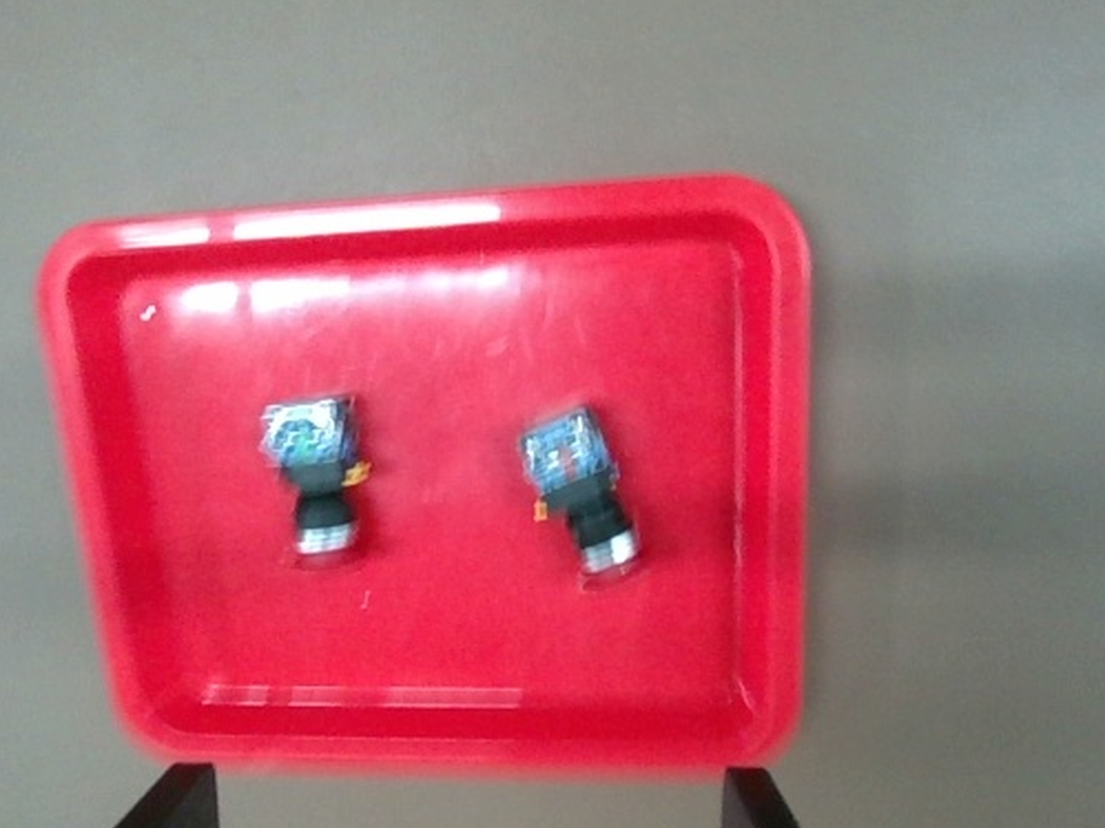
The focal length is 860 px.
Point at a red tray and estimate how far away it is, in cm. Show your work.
Position in the image: (470, 317)
Edge pixels: (71, 473), (804, 473)
Span in the image = 804 - 71 = 733 px
Actual span ≈ 33.5 cm
Distance = focal length · actual span / span in the image = 860 · 33.5 / 733 = 39.3 cm
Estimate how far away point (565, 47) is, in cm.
35.6
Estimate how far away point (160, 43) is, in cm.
37.4
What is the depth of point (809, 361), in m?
0.377
